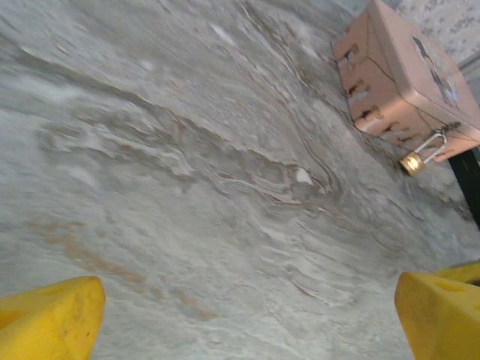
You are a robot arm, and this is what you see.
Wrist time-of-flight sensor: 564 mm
distance from fingertips to the padlock located at (411, 162) (cm)?
40.7 cm
TCP to the pink tin located at (405, 82), side/vertical/depth components (cm)?
right 18.8 cm / up 2.7 cm / forward 29.7 cm
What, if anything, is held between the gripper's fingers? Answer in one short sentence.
The gripper isn't holding anything.
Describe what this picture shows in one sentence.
A yellow gripper is open above a grey marble-patterned surface, with a pink box fastened by a brass-coloured padlock in the upper right corner.
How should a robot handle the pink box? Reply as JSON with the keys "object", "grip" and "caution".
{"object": "pink box", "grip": "hold it firmly by opposite sides of its body", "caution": "keep clear of the hanging padlock and do not pull on it"}
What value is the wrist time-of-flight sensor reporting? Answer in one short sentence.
The wrist time-of-flight sensor reports 564 mm.
